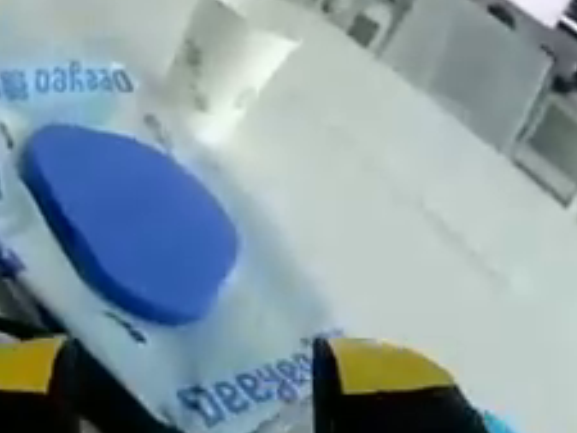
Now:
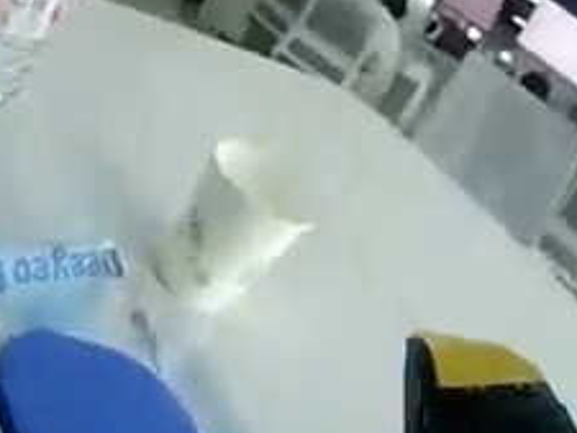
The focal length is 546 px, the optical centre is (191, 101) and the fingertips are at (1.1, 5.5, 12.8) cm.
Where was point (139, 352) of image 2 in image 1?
[155, 142]
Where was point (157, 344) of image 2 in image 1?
[171, 141]
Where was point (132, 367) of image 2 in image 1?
[150, 153]
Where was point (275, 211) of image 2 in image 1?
[266, 27]
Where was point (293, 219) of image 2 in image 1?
[283, 34]
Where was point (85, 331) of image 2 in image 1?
[104, 125]
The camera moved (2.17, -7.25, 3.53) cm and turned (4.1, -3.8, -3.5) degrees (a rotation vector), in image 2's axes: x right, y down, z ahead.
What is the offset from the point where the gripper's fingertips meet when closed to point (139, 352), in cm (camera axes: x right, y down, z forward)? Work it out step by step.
In image 1: (155, 142)
Lens distortion: too large to triangulate
Depth by eye ≈ 22.5 cm
Right of the camera ≈ -2.3 cm
Down from the camera ≈ 11.2 cm
From the fingertips = (right, down, depth) - fingertips = (-2.3, 11.2, 22.5) - (1.1, 5.5, 12.8) = (-3.4, 5.7, 9.7) cm
If I closed now, would that point be between the fingertips? no
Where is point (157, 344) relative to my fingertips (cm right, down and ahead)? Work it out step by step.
In image 1: (171, 141)
Lens distortion: too large to triangulate
Depth by eye ≈ 23.3 cm
Right of the camera ≈ -1.5 cm
Down from the camera ≈ 11.2 cm
From the fingertips = (right, down, depth) - fingertips = (-1.5, 11.2, 23.3) - (1.1, 5.5, 12.8) = (-2.6, 5.7, 10.5) cm
If I closed now, would that point be between the fingertips? no
